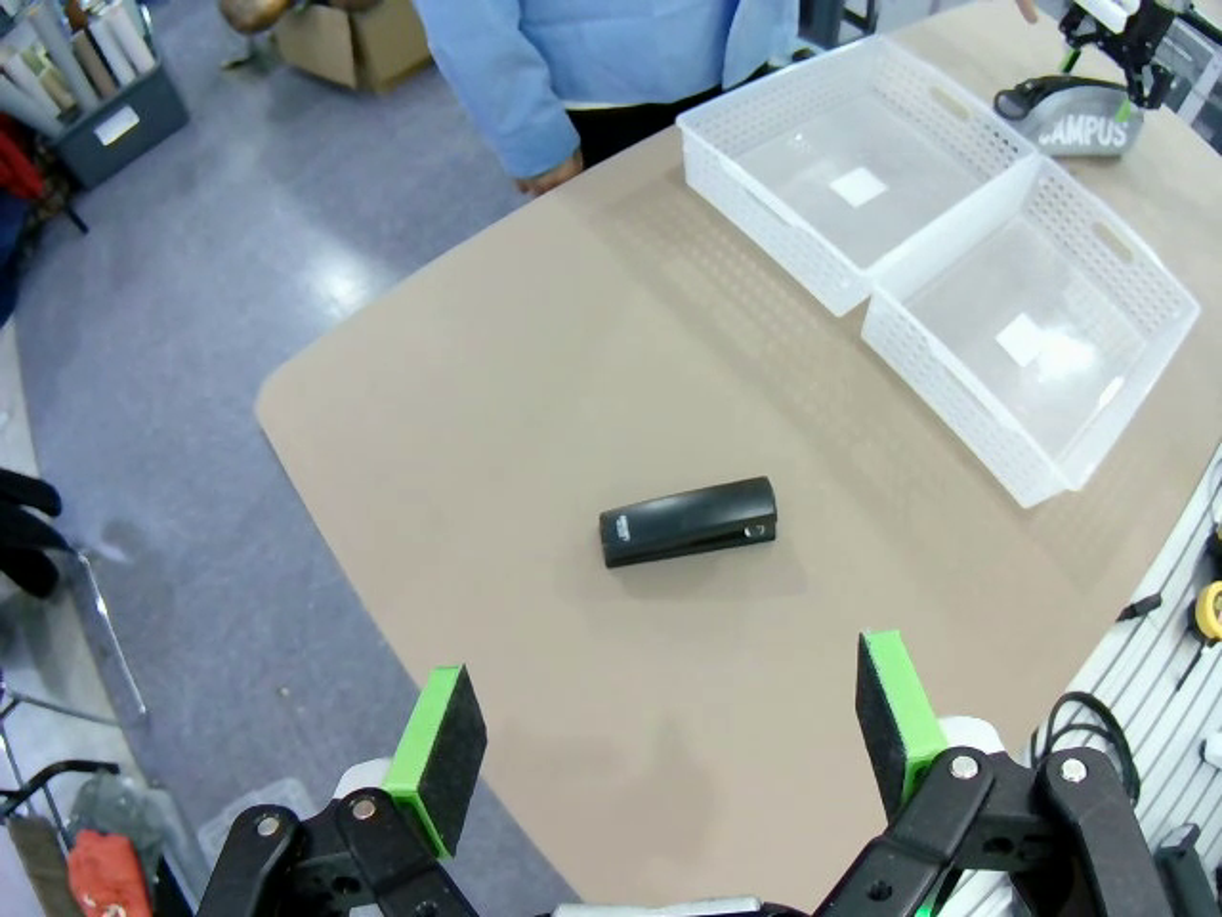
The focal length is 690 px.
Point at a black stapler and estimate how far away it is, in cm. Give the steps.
Location: (718, 516)
Edges: (602, 536), (775, 507)
Span in the image = sqrt((775 - 602)^2 + (536 - 507)^2) = 175 px
True span ≈ 11.2 cm
Depth = focal length * true span / span in the image = 690 * 11.2 / 175 = 44.2 cm
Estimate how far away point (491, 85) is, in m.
0.60
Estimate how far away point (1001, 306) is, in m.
0.54
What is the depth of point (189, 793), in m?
1.21
